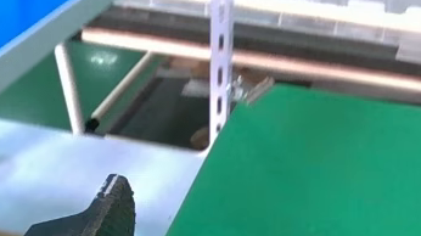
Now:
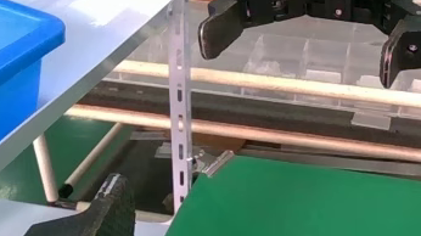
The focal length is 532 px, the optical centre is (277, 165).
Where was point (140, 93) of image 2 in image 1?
[172, 20]
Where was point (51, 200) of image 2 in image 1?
[78, 131]
